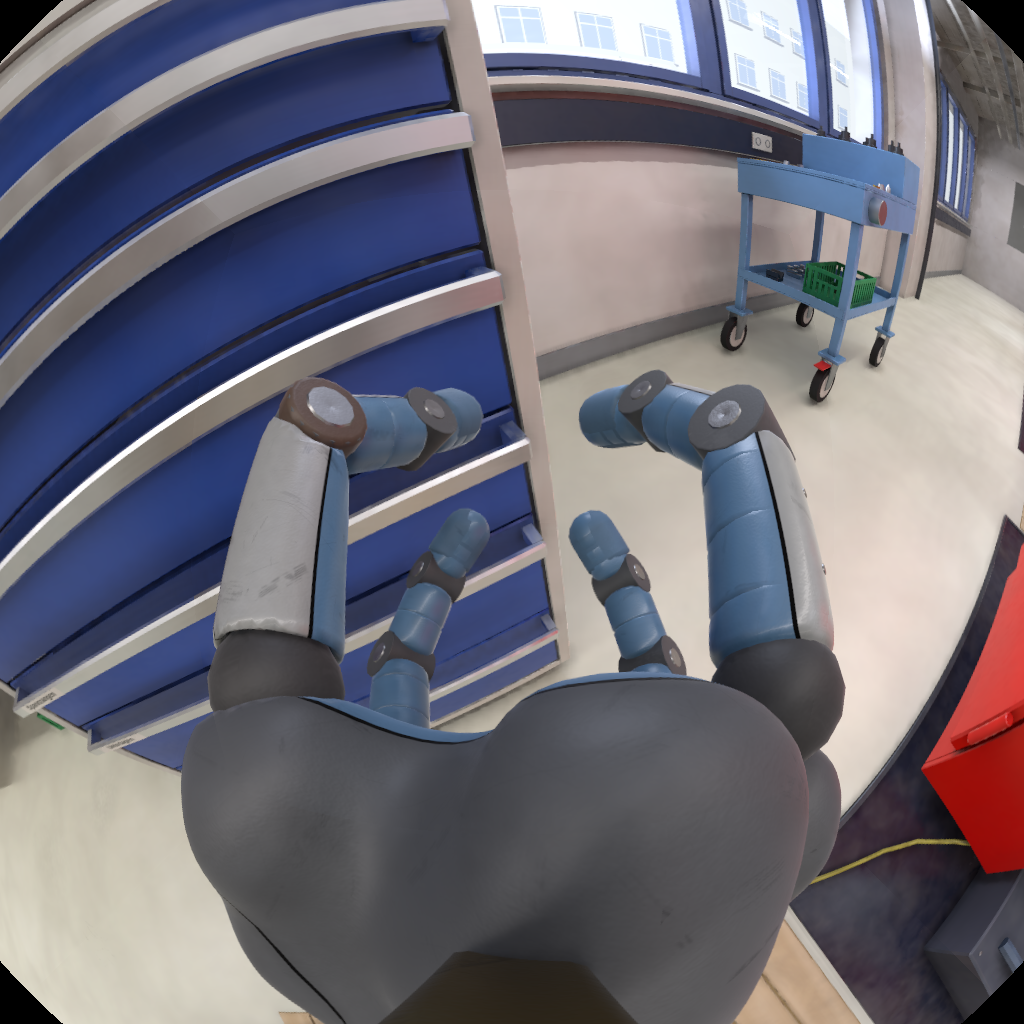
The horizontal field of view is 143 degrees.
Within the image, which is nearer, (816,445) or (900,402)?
(816,445)

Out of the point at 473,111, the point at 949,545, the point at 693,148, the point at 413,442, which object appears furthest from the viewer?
the point at 693,148

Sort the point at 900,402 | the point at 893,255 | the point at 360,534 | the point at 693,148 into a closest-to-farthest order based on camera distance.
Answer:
the point at 360,534 < the point at 693,148 < the point at 900,402 < the point at 893,255

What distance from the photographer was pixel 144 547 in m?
0.23

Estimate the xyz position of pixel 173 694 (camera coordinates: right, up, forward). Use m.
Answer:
(-0.400, -0.216, 0.334)

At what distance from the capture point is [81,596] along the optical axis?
214 millimetres

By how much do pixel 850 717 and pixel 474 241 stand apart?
0.96 m

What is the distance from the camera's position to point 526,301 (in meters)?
0.27

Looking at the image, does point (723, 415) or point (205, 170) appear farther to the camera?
point (205, 170)

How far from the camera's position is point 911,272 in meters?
1.83

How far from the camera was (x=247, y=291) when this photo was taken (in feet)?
0.59

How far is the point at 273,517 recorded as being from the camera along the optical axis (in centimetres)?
6.2

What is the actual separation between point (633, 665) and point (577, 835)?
141 mm

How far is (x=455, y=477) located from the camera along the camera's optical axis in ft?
0.98

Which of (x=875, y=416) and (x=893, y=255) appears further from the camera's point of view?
(x=893, y=255)

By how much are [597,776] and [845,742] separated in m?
0.91

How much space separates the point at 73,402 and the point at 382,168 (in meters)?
0.24

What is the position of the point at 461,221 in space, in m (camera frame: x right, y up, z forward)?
(-0.031, 0.181, 0.210)

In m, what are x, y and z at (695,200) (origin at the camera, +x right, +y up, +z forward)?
(0.738, 1.254, 1.202)

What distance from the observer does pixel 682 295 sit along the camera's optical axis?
4.921ft

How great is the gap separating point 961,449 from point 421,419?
1986mm

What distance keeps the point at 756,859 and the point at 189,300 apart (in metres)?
0.29

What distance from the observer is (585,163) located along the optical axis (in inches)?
38.58
